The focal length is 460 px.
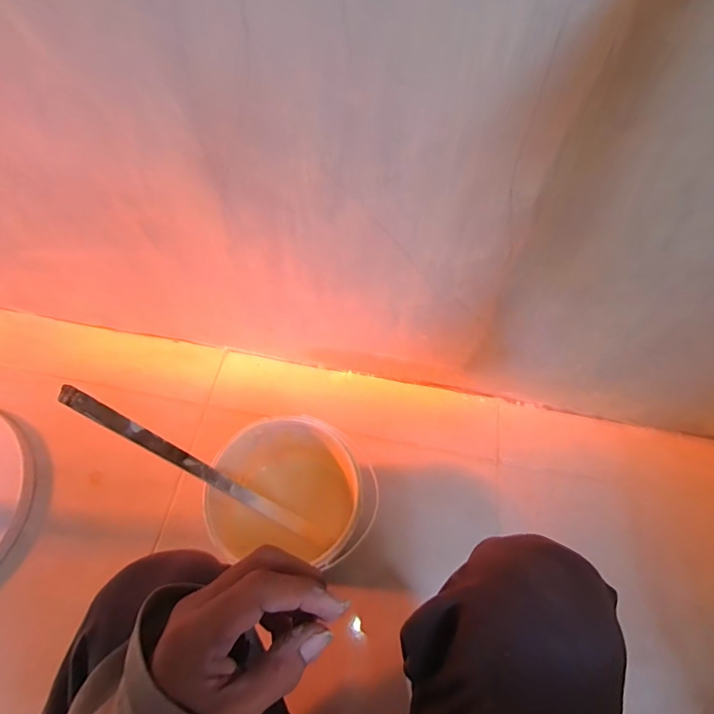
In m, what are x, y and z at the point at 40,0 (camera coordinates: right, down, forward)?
(-0.248, -0.280, 0.357)

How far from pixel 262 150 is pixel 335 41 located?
12.8 cm

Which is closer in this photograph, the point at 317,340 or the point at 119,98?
the point at 119,98

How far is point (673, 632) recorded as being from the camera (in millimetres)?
648

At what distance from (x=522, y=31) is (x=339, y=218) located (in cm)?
24.4

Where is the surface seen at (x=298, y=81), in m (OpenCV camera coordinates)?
(-0.049, -0.229, 0.379)

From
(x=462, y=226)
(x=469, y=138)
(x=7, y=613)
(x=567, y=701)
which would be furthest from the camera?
(x=7, y=613)

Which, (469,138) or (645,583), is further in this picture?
(645,583)

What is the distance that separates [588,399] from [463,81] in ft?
1.900

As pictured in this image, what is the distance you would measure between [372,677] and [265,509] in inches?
11.51

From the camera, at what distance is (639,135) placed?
1.211ft

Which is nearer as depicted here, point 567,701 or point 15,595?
point 567,701

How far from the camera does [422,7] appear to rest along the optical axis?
1.046 feet

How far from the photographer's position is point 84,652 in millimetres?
283

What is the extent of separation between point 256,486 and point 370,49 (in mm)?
571

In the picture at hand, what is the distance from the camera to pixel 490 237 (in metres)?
0.493

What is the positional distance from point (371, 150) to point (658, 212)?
0.279 m

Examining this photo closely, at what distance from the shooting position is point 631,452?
2.550ft

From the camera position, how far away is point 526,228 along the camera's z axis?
0.475m

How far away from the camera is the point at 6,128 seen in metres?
0.484

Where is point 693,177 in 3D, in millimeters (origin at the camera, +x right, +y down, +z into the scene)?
(290, -155, 392)

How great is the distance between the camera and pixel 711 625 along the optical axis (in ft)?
2.143

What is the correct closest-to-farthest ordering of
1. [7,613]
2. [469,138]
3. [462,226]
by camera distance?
[469,138] → [462,226] → [7,613]
